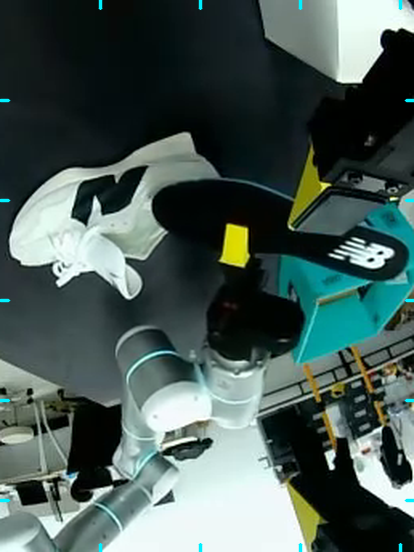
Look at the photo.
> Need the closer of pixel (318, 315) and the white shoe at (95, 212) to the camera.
white shoe at (95, 212)
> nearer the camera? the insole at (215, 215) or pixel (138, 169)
insole at (215, 215)
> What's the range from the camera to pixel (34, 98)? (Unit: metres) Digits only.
0.301
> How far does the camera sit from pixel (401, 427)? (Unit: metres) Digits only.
2.890
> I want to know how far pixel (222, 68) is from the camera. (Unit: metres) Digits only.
0.350
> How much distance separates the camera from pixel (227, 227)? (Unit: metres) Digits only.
0.335
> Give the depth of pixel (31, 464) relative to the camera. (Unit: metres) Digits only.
3.085
